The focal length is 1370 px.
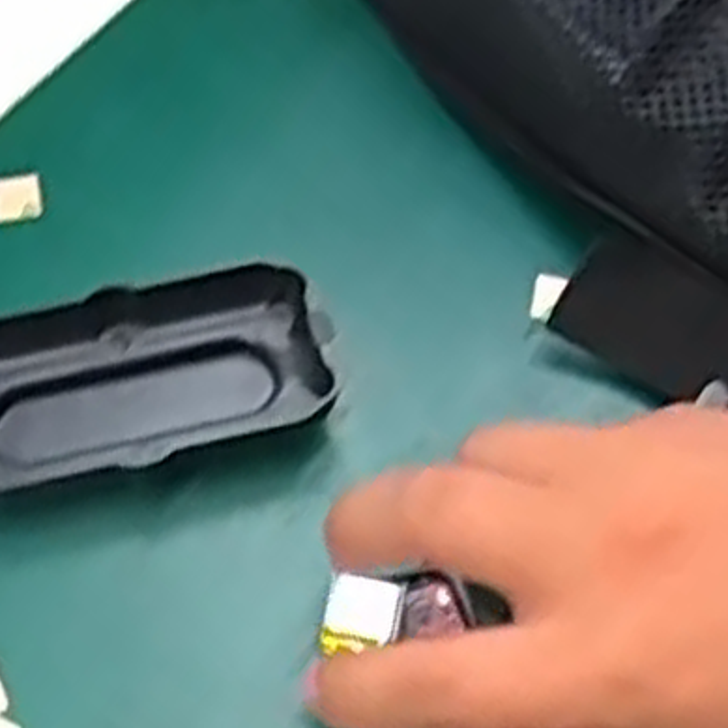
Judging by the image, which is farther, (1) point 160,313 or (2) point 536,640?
(1) point 160,313

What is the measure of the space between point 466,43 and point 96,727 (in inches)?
9.07

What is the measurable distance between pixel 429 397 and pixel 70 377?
0.105 metres

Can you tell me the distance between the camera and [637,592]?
29.8 cm

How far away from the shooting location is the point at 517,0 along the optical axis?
0.402m

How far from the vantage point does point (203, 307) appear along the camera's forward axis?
39.5 centimetres

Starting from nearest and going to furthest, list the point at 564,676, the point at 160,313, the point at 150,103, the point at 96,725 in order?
the point at 564,676 → the point at 96,725 → the point at 160,313 → the point at 150,103

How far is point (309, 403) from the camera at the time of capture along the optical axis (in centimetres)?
38.2

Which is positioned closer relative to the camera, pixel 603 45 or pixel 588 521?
pixel 588 521

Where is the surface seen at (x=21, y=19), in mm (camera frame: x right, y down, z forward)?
(-119, -119, 468)

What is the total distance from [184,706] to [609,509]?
12.5 centimetres

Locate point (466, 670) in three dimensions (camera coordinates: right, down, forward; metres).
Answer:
(0.022, 0.067, 0.303)

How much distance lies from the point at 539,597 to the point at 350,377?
0.413ft

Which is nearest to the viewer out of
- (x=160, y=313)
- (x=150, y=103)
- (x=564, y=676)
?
(x=564, y=676)

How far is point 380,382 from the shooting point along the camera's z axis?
41.1 cm

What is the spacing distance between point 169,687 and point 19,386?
0.096m

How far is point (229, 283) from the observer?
1.294 feet

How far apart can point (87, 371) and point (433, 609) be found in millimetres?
120

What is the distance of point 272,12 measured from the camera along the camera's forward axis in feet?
1.549

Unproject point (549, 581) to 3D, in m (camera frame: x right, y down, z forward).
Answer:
(0.040, 0.047, 0.301)

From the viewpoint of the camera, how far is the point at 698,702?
29.3cm

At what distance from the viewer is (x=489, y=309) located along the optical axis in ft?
1.380

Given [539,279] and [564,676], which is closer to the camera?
[564,676]
